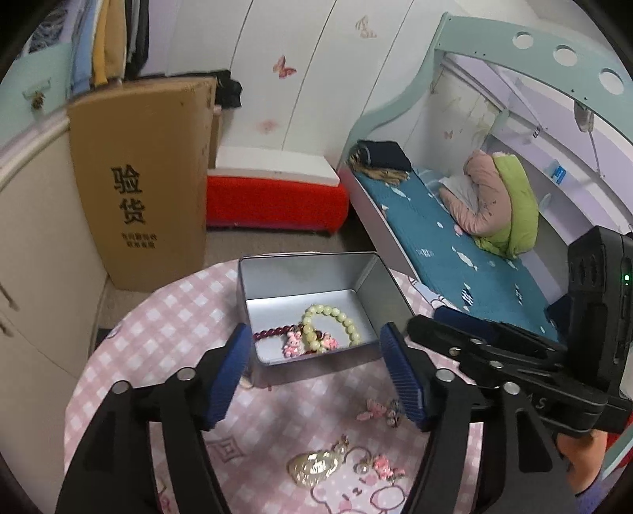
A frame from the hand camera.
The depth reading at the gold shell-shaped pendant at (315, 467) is 15.4 cm.
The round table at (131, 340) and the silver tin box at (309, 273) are 19.5 cm apart.
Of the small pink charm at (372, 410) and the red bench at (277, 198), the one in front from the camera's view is the small pink charm.
